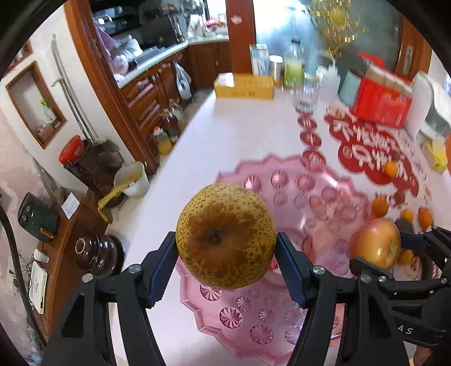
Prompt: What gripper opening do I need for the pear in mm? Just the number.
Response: 62

